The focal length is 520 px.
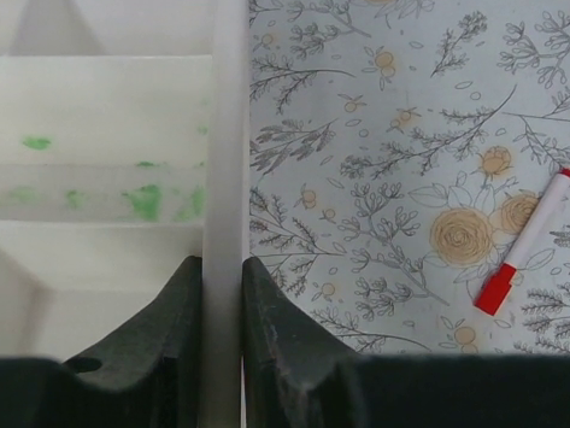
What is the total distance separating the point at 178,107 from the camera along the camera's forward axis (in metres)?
0.161

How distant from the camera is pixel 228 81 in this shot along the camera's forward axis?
0.132 m

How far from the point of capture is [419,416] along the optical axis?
0.033m

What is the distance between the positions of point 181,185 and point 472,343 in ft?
0.835

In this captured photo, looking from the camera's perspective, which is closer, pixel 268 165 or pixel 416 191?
pixel 416 191

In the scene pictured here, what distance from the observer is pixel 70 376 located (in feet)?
0.115

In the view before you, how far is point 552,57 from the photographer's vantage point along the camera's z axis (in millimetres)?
369

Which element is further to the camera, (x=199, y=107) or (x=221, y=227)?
(x=199, y=107)

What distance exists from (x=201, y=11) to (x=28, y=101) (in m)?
0.069

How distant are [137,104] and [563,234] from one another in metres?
0.300

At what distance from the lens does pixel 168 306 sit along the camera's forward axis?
10.2 cm

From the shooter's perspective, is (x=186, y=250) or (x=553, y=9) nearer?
(x=186, y=250)

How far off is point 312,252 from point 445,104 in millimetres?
141

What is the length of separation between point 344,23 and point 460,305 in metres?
0.224

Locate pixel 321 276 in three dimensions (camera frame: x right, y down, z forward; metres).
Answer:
(0.025, 0.045, 0.385)

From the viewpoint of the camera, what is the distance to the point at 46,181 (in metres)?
0.179

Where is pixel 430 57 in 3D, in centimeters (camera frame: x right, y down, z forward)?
(10.4, -11.3, 38.8)

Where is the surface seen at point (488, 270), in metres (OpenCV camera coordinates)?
(0.133, 0.037, 0.361)

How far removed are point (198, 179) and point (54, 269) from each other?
0.192 feet

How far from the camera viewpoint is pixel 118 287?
16.3 cm

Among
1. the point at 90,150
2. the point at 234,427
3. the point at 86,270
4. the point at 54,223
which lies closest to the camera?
the point at 234,427

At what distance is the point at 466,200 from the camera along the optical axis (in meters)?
0.370

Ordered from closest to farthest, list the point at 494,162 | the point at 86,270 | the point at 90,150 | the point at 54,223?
1. the point at 54,223
2. the point at 86,270
3. the point at 90,150
4. the point at 494,162
